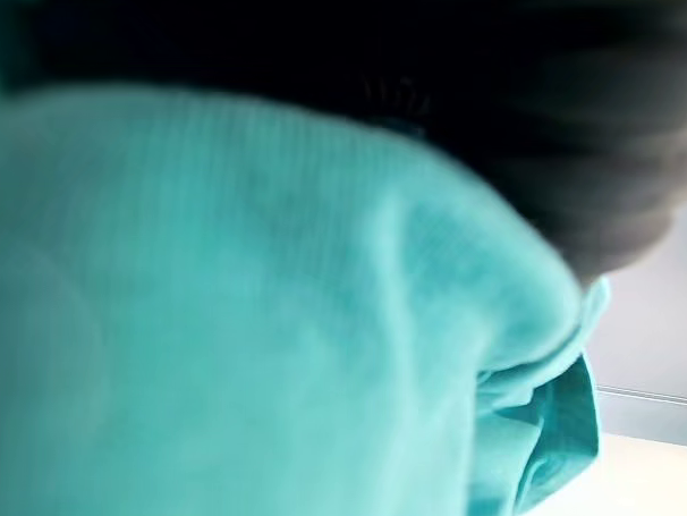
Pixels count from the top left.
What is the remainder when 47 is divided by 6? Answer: 5
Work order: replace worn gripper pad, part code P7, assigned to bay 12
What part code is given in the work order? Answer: P7
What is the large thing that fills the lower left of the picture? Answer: a teal cloth
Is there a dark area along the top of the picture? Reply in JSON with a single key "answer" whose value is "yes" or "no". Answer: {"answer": "yes"}
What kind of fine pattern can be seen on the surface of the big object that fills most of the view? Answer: thin ribbed lines
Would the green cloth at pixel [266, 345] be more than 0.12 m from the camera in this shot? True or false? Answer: false
